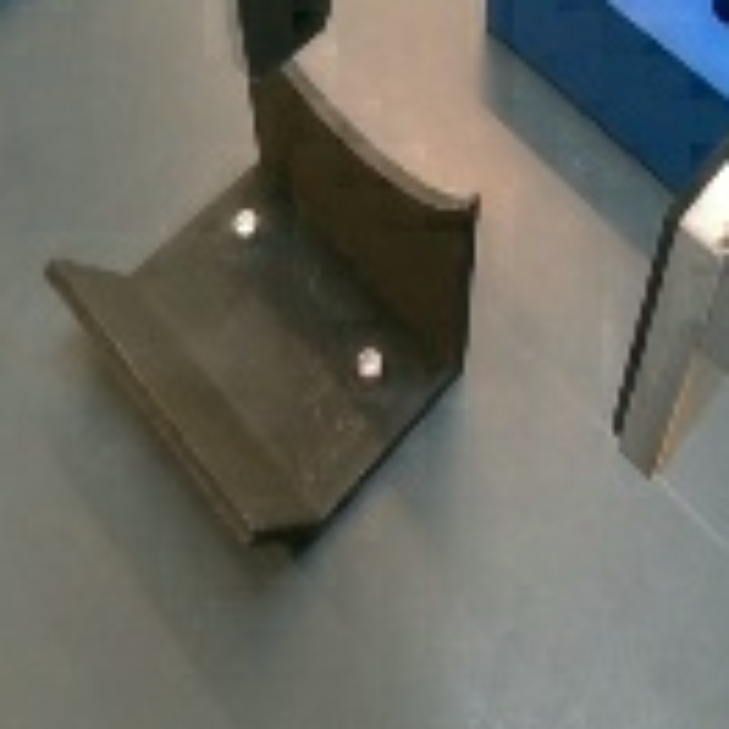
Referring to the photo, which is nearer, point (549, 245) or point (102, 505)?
point (102, 505)

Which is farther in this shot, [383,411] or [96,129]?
[96,129]

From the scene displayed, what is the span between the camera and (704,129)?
35.1 cm

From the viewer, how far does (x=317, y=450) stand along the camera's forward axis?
322mm

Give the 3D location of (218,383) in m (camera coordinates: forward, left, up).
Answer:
(0.336, 0.056, -0.006)

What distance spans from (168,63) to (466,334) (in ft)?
0.641

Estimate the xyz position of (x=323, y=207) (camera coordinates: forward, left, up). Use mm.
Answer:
(358, 17, 49)

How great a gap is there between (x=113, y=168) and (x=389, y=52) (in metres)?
0.139

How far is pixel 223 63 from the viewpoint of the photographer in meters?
0.426

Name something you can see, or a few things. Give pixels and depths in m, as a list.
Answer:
- floor (118, 532): 0.318 m

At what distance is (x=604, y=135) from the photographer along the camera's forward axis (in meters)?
0.398

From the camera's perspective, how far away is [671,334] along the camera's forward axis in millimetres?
119

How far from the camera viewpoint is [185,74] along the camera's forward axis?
1.388ft

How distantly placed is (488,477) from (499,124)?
14.3cm

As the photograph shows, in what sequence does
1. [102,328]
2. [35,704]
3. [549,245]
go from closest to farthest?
[35,704]
[102,328]
[549,245]

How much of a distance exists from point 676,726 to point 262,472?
6.09 inches

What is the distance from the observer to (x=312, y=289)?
35.5 centimetres

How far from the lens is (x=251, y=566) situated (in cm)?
31.0
